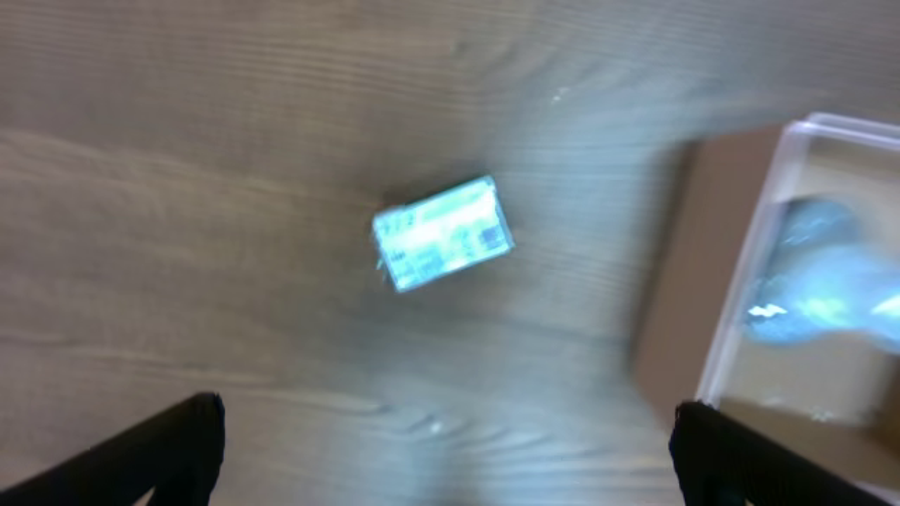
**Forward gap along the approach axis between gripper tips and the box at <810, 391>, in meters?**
0.193 meters.

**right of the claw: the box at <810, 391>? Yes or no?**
Yes.

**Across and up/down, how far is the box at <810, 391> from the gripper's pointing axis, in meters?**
Right: 0.275 meters, then down: 0.173 meters.

